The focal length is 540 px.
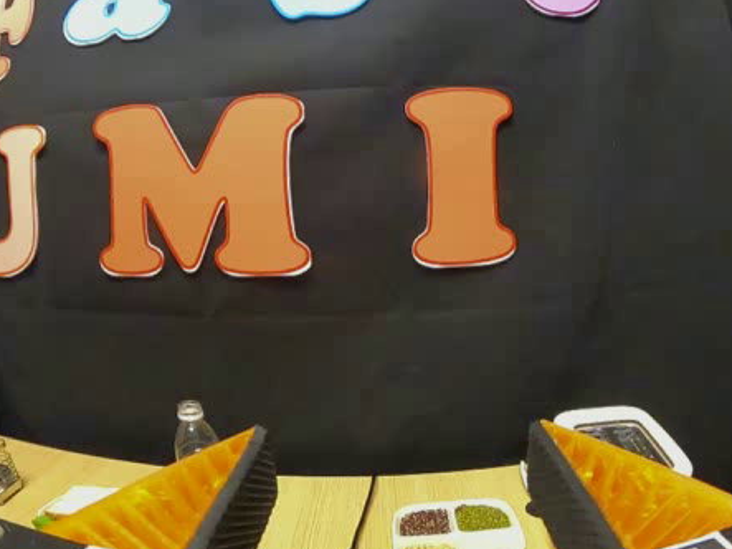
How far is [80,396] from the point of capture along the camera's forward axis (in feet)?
2.734

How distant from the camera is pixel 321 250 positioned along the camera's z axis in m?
0.790

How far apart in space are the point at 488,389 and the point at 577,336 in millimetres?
168

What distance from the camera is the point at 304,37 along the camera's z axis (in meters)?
0.765

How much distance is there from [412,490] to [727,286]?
632 millimetres

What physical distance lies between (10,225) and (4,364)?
0.305 meters

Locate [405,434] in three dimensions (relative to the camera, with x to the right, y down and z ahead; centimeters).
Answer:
(6.0, 29.1, 81.3)

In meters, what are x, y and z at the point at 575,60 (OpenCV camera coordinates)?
(0.344, -0.388, 0.751)

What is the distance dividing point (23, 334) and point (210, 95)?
596 mm

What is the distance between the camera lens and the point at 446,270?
2.579ft

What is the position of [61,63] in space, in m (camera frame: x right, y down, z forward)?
(-0.556, -0.404, 0.767)

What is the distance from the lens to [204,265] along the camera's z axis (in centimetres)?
79.7

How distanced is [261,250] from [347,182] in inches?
6.85

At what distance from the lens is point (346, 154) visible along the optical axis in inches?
30.57

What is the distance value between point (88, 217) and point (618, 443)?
2.738ft

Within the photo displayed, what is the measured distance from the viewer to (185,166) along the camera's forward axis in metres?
0.779

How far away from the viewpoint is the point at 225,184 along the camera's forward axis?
2.566 ft

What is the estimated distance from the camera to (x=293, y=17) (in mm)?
766
